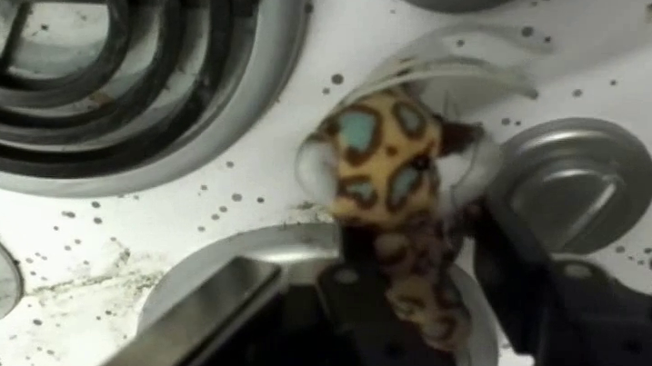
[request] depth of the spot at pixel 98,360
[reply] 26.5 centimetres from the camera.
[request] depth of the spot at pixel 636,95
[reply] 18.1 centimetres from the camera.
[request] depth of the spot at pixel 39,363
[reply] 26.7 centimetres from the camera.
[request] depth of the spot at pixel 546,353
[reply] 10.8 centimetres from the camera.
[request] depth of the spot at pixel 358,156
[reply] 14.3 centimetres from the camera.
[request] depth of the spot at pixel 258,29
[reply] 16.1 centimetres from the camera.
